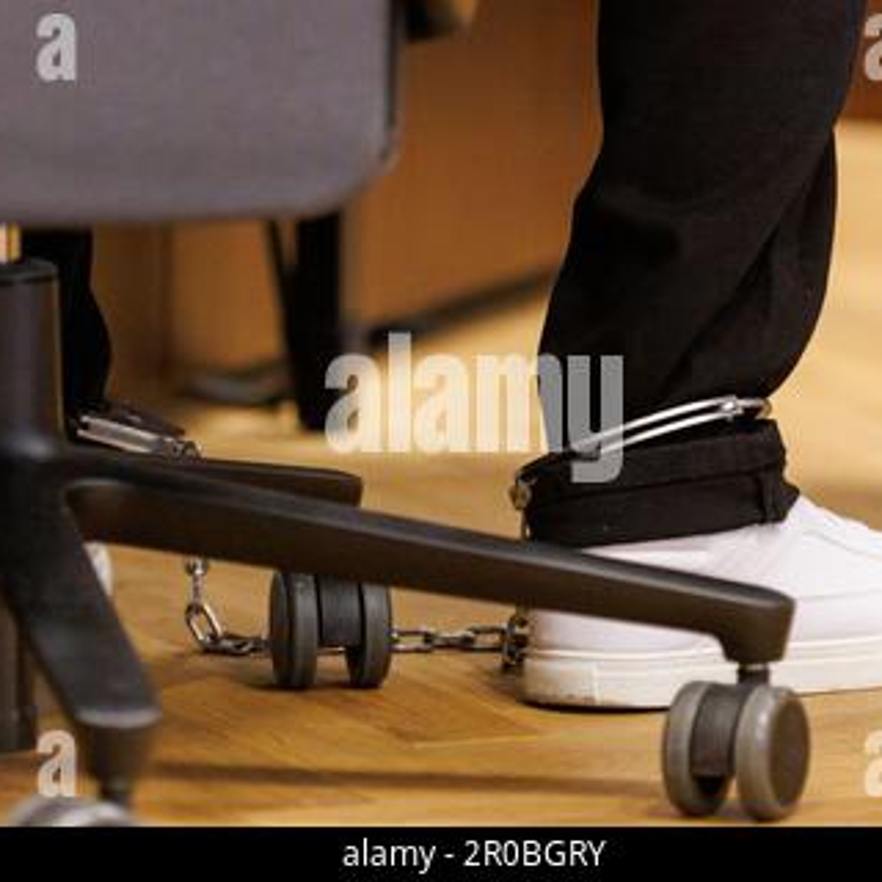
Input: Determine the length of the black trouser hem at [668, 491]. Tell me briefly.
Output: 0.15 m.
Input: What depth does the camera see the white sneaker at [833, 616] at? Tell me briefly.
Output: Around 2.45 m.
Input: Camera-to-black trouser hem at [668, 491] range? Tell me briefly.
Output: It's 2.40 m away.
